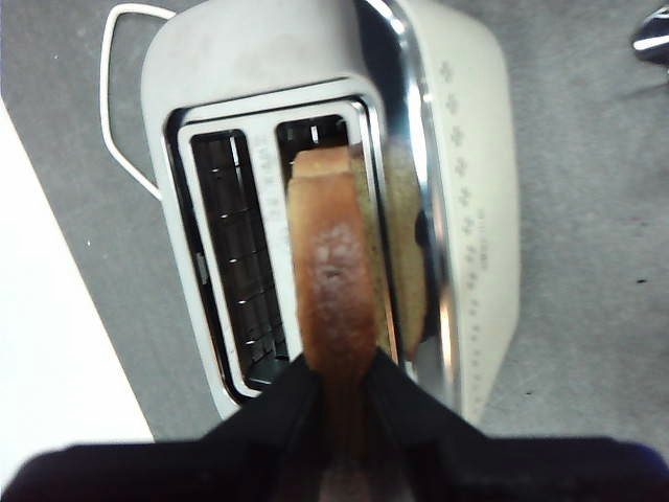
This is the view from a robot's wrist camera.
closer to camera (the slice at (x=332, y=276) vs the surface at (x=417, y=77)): The slice at (x=332, y=276).
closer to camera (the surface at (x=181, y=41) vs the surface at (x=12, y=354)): The surface at (x=181, y=41).
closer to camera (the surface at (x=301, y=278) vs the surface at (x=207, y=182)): The surface at (x=301, y=278).
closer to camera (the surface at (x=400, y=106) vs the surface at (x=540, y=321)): The surface at (x=400, y=106).
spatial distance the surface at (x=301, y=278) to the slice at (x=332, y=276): 0.7 cm.
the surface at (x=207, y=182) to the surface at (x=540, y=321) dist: 26.9 cm.
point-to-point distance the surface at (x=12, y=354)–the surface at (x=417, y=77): 57.5 cm.
